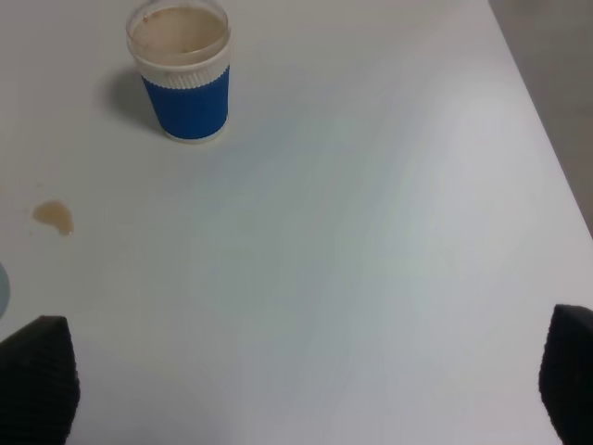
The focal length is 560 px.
Which border of the frame, left or right, lies furthest from the blue-sleeved cup?
Answer: right
If a wipe transition reveals the image starting from the left edge, is the gripper revealed before or after the blue-sleeved cup?
Answer: after
